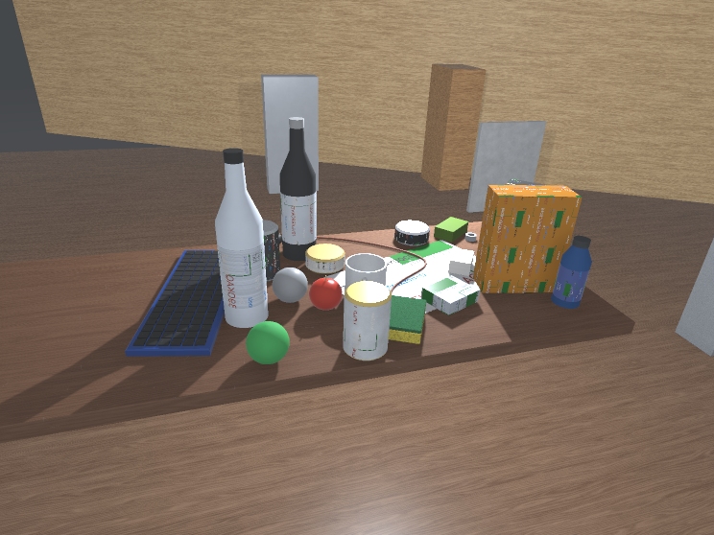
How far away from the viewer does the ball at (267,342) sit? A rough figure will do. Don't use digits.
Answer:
Twenty-nine inches
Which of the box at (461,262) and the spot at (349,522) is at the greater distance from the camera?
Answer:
The spot at (349,522)
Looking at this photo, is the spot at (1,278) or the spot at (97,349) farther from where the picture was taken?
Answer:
The spot at (1,278)
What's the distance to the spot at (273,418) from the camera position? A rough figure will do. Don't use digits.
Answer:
Seventy inches
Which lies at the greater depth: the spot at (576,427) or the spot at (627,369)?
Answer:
The spot at (627,369)
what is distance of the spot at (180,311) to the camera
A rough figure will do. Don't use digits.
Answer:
Thirty-four inches
